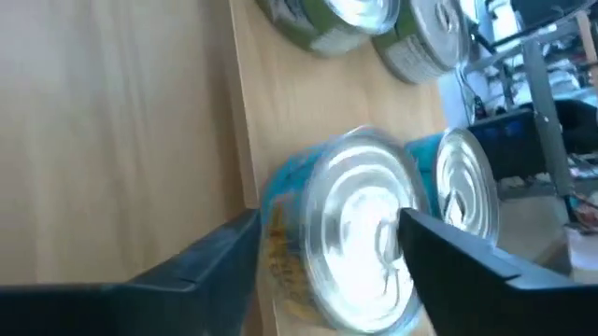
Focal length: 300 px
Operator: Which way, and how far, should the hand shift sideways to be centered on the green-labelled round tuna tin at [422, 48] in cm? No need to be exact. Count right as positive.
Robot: 6
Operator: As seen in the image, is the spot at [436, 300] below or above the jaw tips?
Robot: below
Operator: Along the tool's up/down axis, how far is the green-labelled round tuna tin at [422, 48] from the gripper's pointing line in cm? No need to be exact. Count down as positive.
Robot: -6
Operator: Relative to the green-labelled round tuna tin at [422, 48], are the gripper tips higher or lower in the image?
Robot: lower
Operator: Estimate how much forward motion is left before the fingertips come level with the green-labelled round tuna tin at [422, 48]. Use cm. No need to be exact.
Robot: 11
